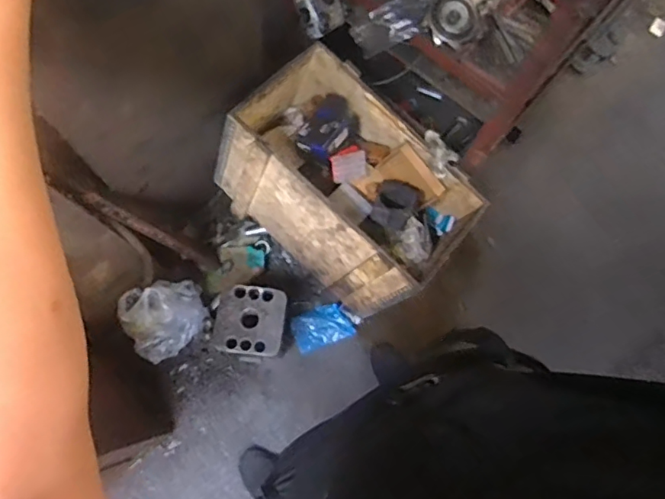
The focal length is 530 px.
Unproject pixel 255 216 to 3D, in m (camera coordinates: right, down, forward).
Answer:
(-0.194, -0.084, 1.334)

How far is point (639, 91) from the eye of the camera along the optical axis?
152.8cm

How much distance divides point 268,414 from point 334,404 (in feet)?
0.565

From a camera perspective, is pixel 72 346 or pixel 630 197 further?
pixel 630 197

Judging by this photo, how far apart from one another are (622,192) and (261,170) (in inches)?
45.34

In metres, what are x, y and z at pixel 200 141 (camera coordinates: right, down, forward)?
(-0.310, -0.254, 1.241)

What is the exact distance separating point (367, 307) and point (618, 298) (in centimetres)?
70.9

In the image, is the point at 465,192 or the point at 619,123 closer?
the point at 465,192

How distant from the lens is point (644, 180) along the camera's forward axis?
1.589 meters

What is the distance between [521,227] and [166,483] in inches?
45.55

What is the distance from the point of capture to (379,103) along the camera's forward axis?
3.743ft

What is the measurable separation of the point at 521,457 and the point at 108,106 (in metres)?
0.775

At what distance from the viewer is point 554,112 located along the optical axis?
5.025 feet

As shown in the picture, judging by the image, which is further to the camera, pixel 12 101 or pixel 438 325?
pixel 438 325

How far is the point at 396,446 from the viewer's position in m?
0.418

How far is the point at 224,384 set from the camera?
1369 mm

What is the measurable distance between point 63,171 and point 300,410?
2.652ft

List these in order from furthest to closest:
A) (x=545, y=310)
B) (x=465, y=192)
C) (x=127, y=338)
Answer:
(x=545, y=310) > (x=127, y=338) > (x=465, y=192)

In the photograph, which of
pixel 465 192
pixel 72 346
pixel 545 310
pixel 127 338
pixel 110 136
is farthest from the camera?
pixel 545 310

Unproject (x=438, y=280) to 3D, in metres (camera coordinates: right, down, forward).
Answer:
(0.293, 0.085, 1.452)

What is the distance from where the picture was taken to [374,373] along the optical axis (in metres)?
1.377

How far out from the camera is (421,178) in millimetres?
1190

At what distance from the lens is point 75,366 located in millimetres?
240
